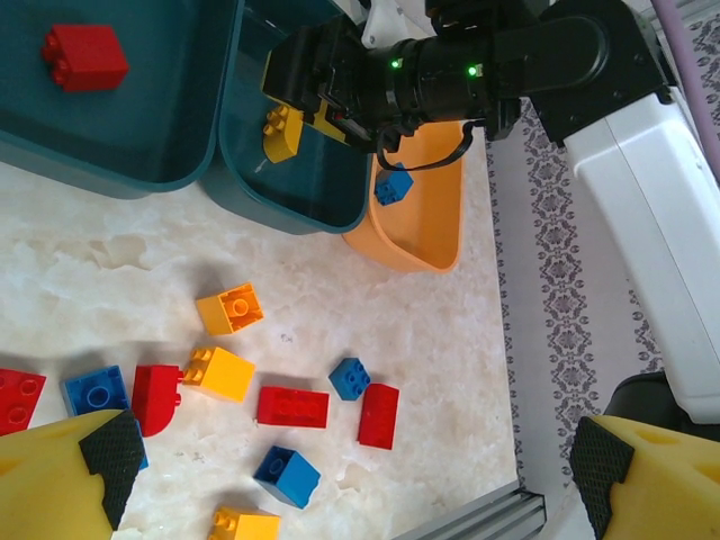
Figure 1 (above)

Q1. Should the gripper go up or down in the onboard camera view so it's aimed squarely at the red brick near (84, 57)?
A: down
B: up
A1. B: up

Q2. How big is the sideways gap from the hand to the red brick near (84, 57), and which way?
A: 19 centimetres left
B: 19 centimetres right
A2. A: 19 centimetres left

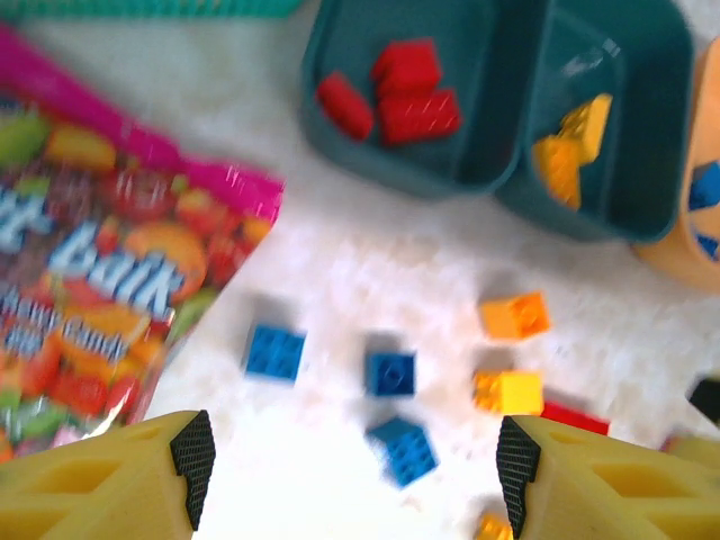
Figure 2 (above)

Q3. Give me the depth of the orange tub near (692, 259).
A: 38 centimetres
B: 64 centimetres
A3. A: 38 centimetres

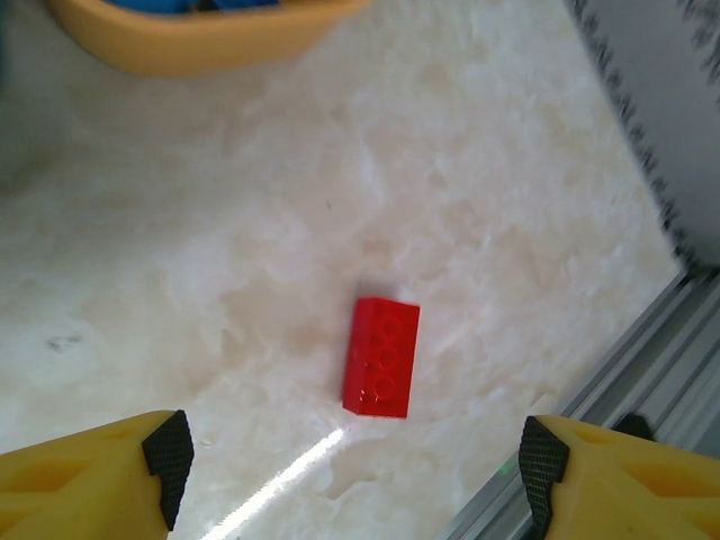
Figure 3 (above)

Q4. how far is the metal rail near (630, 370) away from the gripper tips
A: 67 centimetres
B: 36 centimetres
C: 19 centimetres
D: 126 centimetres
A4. B: 36 centimetres

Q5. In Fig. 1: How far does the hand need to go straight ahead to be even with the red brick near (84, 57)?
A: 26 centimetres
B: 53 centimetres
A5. A: 26 centimetres

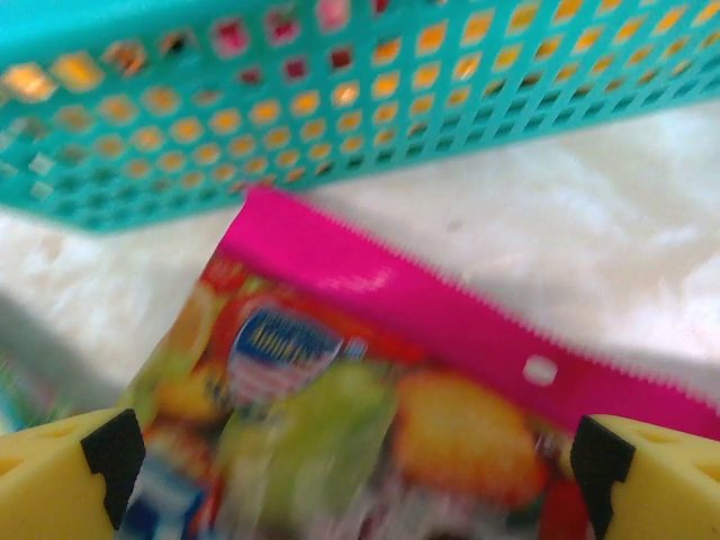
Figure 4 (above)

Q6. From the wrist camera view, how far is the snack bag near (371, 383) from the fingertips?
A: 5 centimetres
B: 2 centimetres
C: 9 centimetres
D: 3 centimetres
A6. B: 2 centimetres

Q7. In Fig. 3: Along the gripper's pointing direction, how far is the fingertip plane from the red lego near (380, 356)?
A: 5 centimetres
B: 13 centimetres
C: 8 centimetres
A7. B: 13 centimetres

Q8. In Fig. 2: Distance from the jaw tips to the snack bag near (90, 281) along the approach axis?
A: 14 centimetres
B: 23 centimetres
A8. A: 14 centimetres

